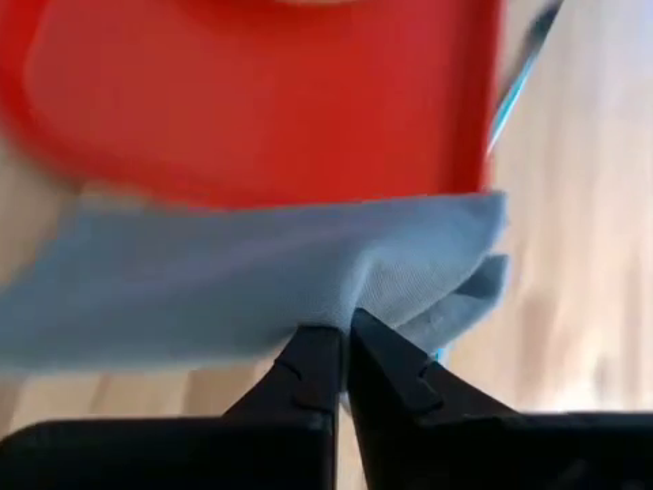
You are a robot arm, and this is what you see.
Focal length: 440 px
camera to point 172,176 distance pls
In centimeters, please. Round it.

approximately 28 cm

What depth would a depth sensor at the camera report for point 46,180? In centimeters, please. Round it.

approximately 25 cm

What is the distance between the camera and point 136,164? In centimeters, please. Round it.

approximately 27 cm

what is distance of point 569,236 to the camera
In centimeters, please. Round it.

approximately 44 cm

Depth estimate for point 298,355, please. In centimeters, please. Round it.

approximately 8 cm

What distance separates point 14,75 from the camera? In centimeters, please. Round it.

approximately 25 cm

